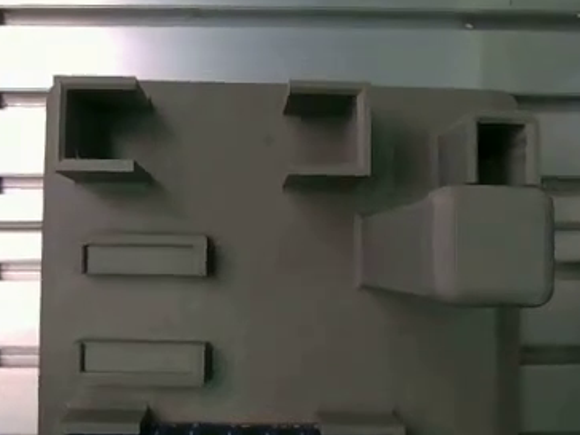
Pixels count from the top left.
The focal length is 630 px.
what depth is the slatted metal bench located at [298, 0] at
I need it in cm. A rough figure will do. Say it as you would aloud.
thirty centimetres

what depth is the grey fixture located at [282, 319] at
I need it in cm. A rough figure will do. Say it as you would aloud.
twenty-eight centimetres

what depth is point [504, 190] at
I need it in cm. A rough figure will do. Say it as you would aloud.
fifteen centimetres

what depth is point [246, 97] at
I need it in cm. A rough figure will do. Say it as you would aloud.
twenty-nine centimetres

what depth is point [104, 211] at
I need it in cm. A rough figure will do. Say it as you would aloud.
twenty-eight centimetres

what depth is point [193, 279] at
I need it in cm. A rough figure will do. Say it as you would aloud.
twenty-eight centimetres

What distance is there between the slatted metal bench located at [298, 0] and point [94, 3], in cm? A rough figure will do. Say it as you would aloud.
ten centimetres

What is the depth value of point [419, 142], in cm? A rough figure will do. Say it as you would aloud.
twenty-nine centimetres

